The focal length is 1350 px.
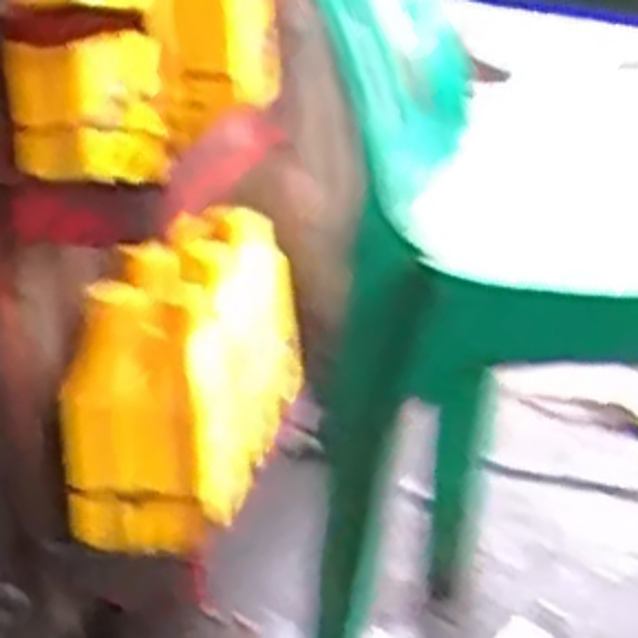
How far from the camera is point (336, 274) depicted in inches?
53.26

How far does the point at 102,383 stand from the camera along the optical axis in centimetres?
111.3

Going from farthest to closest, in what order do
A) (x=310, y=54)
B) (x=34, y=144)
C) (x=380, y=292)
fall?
1. (x=310, y=54)
2. (x=34, y=144)
3. (x=380, y=292)

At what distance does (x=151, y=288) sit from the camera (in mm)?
1099

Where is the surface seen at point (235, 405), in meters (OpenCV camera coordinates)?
(-0.075, 0.078, 1.224)

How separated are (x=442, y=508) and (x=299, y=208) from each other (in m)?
0.361

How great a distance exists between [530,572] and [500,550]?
0.045 metres

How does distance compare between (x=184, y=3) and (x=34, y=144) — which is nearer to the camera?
(x=34, y=144)

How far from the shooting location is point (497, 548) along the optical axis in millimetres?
1322

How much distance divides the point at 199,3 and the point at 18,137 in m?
0.223

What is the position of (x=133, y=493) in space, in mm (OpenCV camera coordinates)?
(-149, 142, 1110)

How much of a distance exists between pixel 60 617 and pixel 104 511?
0.094m

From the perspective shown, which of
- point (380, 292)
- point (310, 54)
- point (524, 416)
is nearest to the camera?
point (380, 292)

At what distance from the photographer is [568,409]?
156.6 centimetres

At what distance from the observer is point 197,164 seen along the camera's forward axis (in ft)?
3.998

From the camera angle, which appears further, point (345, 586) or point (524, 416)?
point (524, 416)

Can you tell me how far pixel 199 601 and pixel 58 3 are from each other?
47.6cm

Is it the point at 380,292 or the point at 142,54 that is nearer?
the point at 380,292

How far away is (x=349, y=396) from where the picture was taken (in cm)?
80.6

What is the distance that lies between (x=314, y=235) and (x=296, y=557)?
12.89 inches

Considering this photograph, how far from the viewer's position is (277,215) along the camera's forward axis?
1.406 meters

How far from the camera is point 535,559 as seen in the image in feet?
4.317

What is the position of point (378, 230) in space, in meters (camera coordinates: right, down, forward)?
(0.035, -0.051, 0.791)
